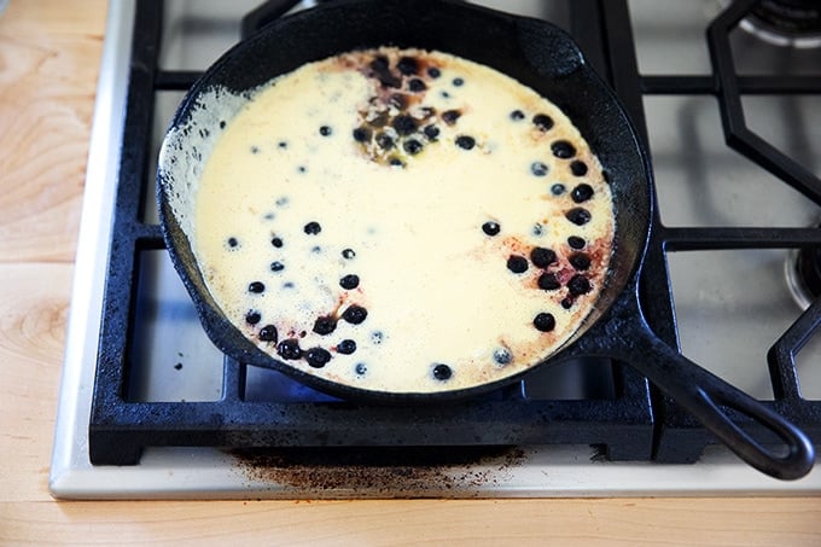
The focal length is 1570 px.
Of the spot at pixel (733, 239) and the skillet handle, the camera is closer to the skillet handle.
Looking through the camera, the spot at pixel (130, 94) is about 99.9 cm away.
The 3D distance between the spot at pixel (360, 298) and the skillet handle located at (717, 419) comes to 23.1 cm.
